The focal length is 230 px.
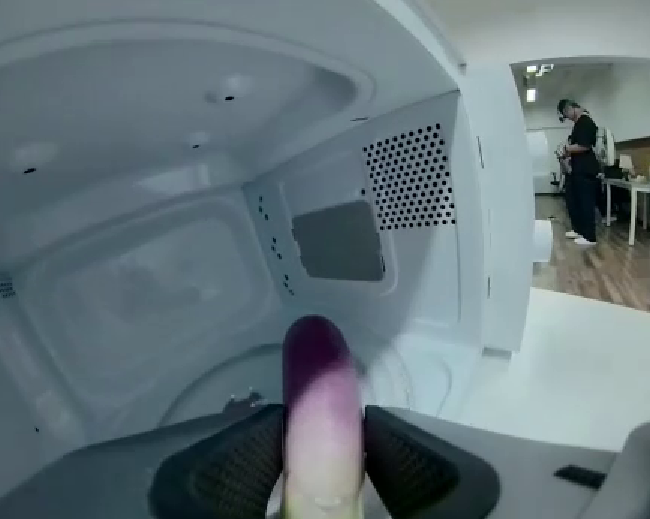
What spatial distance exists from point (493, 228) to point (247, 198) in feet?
0.903

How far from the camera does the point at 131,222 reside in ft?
0.655

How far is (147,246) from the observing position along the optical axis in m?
0.212

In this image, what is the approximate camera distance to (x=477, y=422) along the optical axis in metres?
0.128

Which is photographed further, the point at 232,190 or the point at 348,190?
the point at 232,190

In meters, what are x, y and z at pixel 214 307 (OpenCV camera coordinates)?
(-0.138, 0.057, 0.263)

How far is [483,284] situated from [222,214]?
28.9 cm

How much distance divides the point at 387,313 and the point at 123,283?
27.2 cm

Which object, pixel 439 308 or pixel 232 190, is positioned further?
pixel 232 190

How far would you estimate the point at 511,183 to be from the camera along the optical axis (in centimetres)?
13.7

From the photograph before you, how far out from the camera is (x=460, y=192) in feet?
0.435

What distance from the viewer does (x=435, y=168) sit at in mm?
140

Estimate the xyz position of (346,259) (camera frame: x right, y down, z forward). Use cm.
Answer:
(2.1, 0.0, 22.1)

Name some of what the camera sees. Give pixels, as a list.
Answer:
- eggplant [324, 416]

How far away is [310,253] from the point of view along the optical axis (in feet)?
0.837

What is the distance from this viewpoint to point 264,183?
0.266 meters

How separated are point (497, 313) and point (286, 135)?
233mm

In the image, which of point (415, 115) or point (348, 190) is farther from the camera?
point (348, 190)
